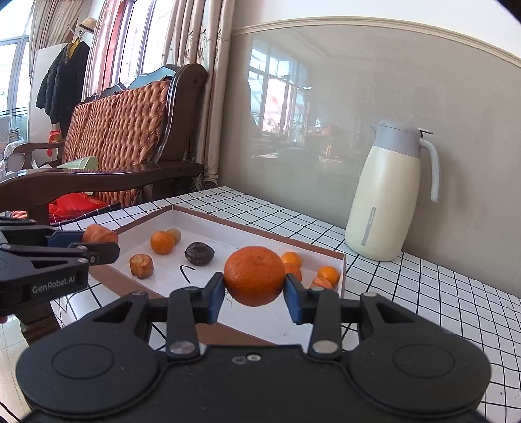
Q1. What does the dark round fruit measure across? I need it in inches.
A1. 1.7

Q2. How far does the cream thermos jug lie from the point of view of this shot? I need it in inches.
A2. 16.0

